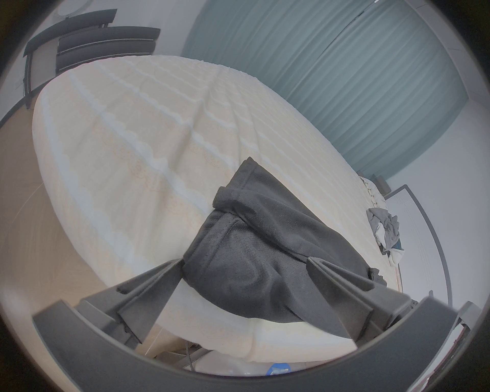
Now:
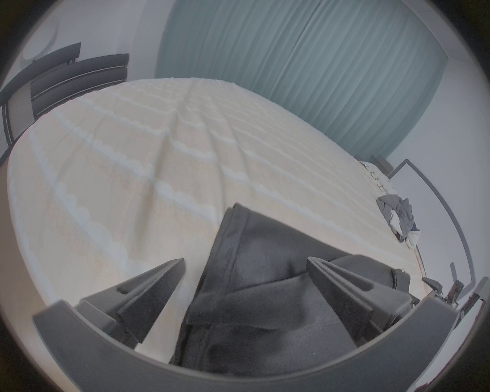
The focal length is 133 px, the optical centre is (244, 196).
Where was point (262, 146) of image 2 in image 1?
[273, 134]
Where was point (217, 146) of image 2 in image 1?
[238, 123]
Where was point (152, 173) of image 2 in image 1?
[190, 124]
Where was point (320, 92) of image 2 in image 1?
[336, 104]
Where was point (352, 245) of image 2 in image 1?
[335, 228]
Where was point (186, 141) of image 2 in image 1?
[215, 112]
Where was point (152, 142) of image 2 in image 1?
[189, 106]
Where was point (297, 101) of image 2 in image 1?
[312, 107]
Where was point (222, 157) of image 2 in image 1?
[241, 131]
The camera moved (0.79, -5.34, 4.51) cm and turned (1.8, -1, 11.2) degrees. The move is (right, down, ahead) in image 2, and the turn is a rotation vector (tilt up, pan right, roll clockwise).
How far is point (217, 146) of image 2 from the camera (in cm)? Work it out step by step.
Same point in image 1: (238, 123)
Lens distortion: too large to triangulate
Estimated depth ≈ 20.2 cm
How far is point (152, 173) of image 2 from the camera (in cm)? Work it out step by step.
Same point in image 1: (190, 124)
Lens distortion: too large to triangulate
Estimated depth ≈ 12.1 cm
